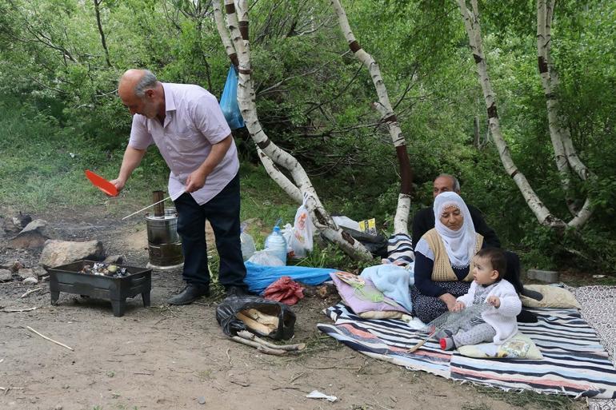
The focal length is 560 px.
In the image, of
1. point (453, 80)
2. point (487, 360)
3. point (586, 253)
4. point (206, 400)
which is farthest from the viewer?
point (453, 80)

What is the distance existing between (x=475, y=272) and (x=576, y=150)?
12.2 feet

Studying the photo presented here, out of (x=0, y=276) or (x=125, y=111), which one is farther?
(x=125, y=111)

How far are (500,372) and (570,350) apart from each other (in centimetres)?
76

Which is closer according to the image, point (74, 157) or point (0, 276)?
point (0, 276)

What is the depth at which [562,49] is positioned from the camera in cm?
712

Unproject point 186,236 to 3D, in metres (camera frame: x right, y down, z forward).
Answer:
(-0.99, 0.25, 4.53)

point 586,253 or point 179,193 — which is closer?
point 179,193

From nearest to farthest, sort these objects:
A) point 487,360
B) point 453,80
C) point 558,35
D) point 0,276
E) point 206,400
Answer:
point 206,400 → point 487,360 → point 0,276 → point 558,35 → point 453,80

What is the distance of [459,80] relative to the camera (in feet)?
33.2

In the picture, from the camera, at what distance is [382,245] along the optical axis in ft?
20.0

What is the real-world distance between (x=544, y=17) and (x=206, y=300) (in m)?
4.95

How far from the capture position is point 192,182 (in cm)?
392

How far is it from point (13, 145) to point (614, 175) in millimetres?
9974

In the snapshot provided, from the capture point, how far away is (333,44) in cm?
972

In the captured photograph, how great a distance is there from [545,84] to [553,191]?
1.25 meters

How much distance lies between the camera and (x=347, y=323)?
4.34 metres

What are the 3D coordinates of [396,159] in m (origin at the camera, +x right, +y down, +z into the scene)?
(1.64, -0.85, 10.31)

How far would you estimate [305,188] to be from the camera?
574cm

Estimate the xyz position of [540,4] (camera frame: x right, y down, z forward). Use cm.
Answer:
(264, -228, 630)

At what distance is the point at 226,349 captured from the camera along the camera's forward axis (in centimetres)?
363

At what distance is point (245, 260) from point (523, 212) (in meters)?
3.81

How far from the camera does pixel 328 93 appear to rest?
31.8 ft
